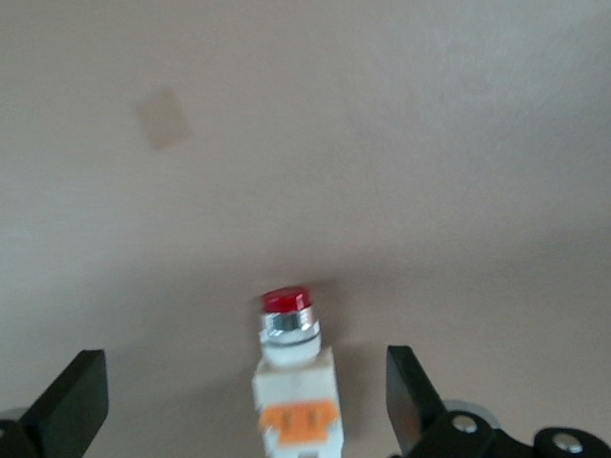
- approach-axis distance from the jaw tips to the red button: 6.1 cm
- fingertip-to-red button lateral offset: 1.6 cm to the right
